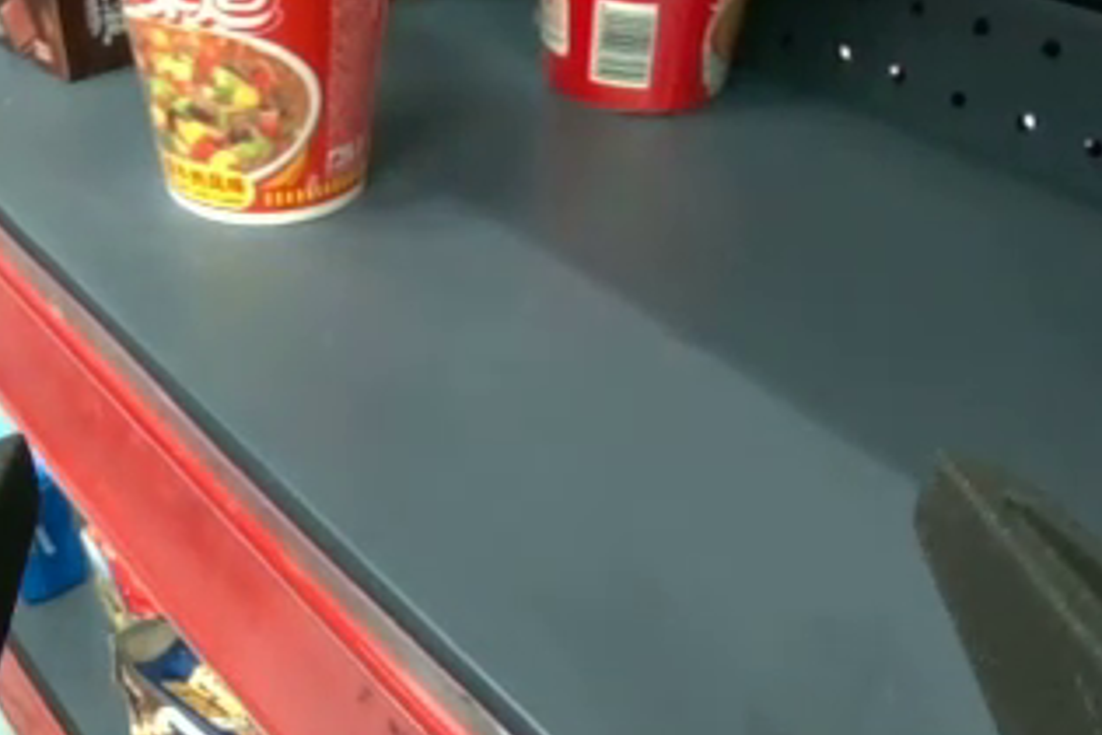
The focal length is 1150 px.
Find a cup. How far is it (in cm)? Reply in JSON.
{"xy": [243, 43], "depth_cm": 34.9}
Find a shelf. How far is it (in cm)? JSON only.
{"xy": [694, 484], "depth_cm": 29.5}
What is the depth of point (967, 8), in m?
0.417
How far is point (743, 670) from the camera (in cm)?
25.3
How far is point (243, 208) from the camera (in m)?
0.385
